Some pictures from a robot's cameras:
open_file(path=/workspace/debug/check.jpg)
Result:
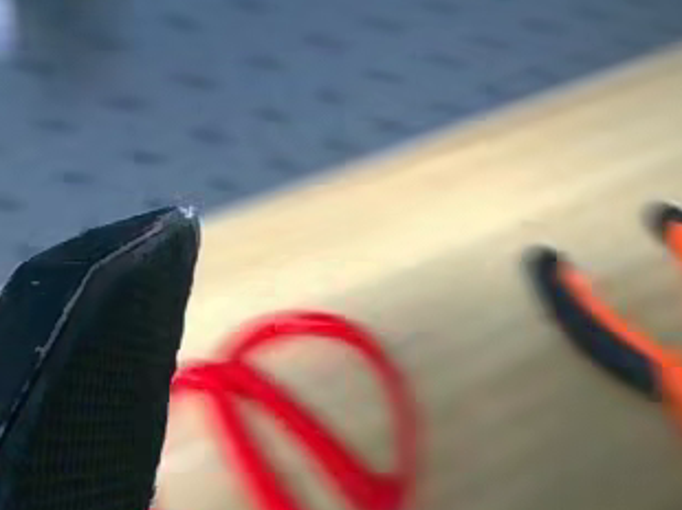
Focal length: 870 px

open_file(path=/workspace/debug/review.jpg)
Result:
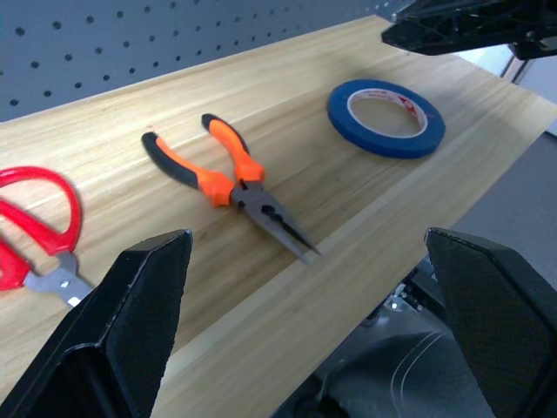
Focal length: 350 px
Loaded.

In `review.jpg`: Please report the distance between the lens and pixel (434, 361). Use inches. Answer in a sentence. The distance between the lens and pixel (434, 361) is 10.4 inches.
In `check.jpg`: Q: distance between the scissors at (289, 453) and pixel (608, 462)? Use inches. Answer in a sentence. The estimated distance from pixel (608, 462) to the scissors at (289, 453) is 3.7 inches.
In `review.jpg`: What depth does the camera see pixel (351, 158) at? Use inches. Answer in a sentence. The distance from the camera to pixel (351, 158) is 11.6 inches.
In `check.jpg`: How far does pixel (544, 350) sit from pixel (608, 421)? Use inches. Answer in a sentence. Between pixel (608, 421) and pixel (544, 350), the distance is 1.2 inches.
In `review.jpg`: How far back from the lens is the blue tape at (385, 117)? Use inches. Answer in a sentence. Measured from the camera, the blue tape at (385, 117) is 13.3 inches away.
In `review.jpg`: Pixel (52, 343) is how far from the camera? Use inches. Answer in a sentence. Relative to the camera, pixel (52, 343) sits at a depth of 2.4 inches.
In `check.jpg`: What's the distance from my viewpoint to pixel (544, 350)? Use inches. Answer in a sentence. The distance between the lens and pixel (544, 350) is 11.2 inches.
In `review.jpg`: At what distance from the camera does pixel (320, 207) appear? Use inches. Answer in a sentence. The z-distance from the camera to pixel (320, 207) is 10.0 inches.
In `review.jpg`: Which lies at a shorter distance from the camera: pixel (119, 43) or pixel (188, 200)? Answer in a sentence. The nearer to the camera, of pixel (119, 43) and pixel (188, 200), is pixel (188, 200).
